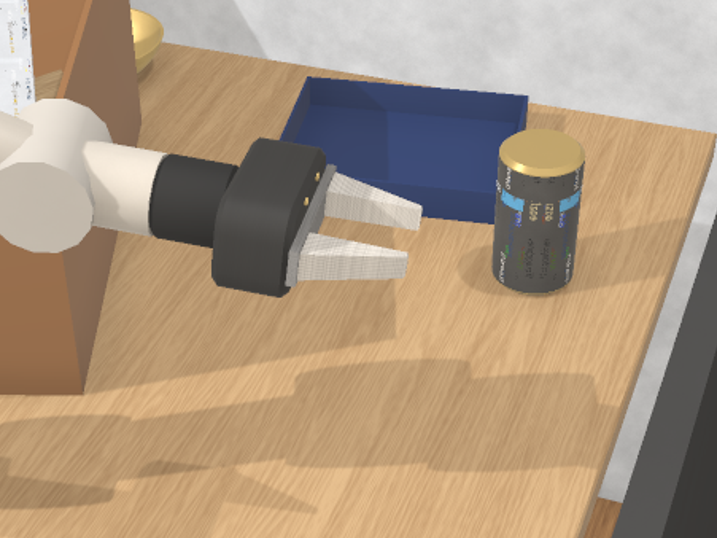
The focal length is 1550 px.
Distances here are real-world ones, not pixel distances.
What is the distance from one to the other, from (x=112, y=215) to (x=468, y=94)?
24.36 inches

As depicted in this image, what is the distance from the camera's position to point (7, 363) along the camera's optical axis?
1153mm

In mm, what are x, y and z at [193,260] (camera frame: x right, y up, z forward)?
(-140, 8, 1311)

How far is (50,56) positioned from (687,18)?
693 mm

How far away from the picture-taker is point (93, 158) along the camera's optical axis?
0.918 metres

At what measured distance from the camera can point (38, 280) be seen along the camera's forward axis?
3.629 ft

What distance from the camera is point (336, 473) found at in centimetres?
110.5

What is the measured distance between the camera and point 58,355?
1.148 meters

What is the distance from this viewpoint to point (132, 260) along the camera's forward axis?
1.312 meters

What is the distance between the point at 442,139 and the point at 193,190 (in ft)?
1.906

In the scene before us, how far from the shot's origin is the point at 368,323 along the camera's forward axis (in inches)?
48.90

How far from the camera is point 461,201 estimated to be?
4.408 ft

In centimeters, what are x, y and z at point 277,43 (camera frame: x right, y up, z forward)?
(-9.9, 27.4, 189.4)
